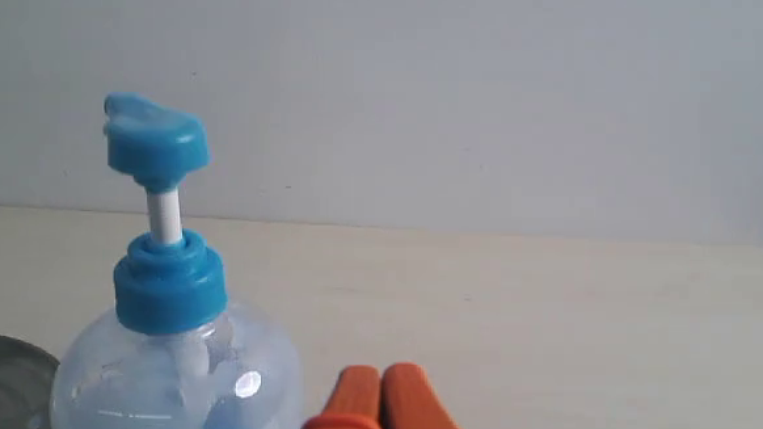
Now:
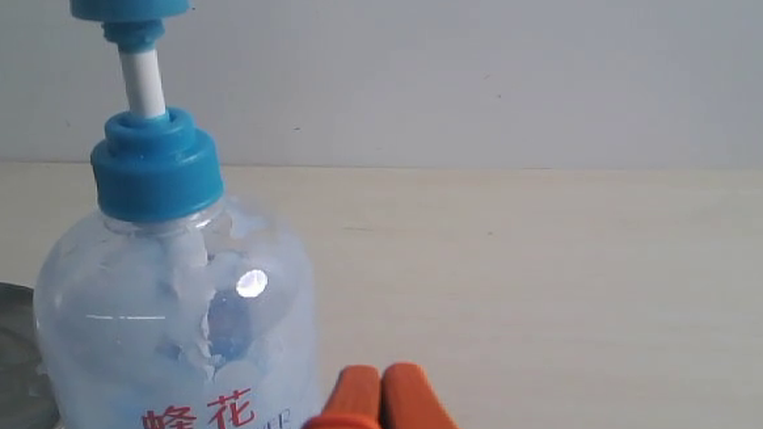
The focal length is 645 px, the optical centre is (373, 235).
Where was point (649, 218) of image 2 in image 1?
[617, 291]
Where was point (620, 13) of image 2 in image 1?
[594, 99]
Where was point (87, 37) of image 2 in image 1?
[91, 94]
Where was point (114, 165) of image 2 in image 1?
[134, 286]
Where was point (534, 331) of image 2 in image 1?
[504, 402]
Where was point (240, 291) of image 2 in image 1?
[237, 392]
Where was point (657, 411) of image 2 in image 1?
out of view
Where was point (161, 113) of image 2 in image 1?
[179, 239]
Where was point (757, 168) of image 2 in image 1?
[719, 245]
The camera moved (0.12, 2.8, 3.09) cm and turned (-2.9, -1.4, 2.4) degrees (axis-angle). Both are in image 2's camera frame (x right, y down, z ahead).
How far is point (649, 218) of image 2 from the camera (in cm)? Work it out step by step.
Match in image 1: (617, 291)
Lens distortion: small
Without the rotation = (617, 291) rotated by (2.9, 1.4, -2.4) degrees = (636, 248)
Shift in y = 248 - 218 = 30 px
Pixels from centre = 248 - 235 = 13 px
Depth = (focal length × move down - pixels from centre × move ahead) / shift = (645 × 2.8 - 13 × 3.09) / 30 = (1806 - 40.17) / 30 = 1765.83 / 30 = 58.9 cm
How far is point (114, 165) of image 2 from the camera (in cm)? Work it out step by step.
Match in image 1: (134, 286)
Lens distortion: small
Without the rotation = (134, 286) rotated by (2.9, 1.4, -2.4) degrees = (154, 262)
Shift in y = 262 - 165 = 97 px
Pixels from centre = 262 - 235 = 27 px
Depth = (focal length × move down - pixels from centre × move ahead) / shift = (645 × 2.8 - 27 × 3.09) / 97 = (1806 - 83.43) / 97 = 1722.57 / 97 = 17.8 cm
